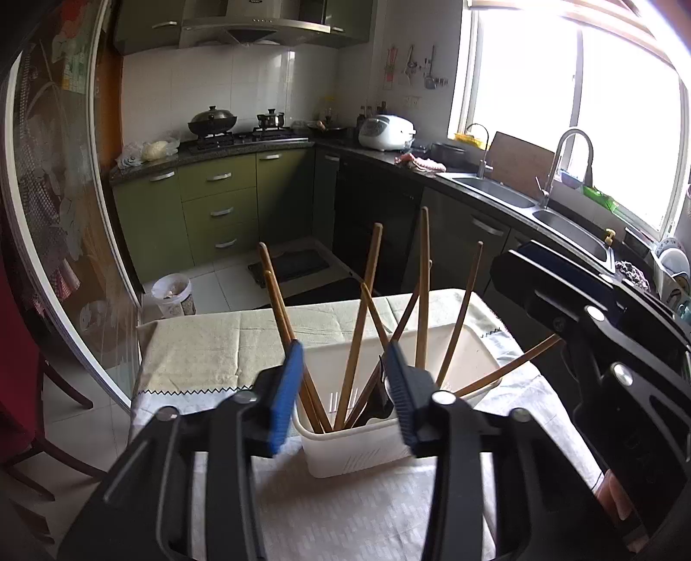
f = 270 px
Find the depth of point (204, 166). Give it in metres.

Around 1.24 m.

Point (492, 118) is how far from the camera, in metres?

That's 1.16 m.

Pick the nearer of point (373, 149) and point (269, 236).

Looks like point (373, 149).

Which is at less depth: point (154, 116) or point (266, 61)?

Point (154, 116) is nearer.

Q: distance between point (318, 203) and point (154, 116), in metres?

They're about 1.39 m apart.

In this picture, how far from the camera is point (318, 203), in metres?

Point (318, 203) sits about 1.73 m away.

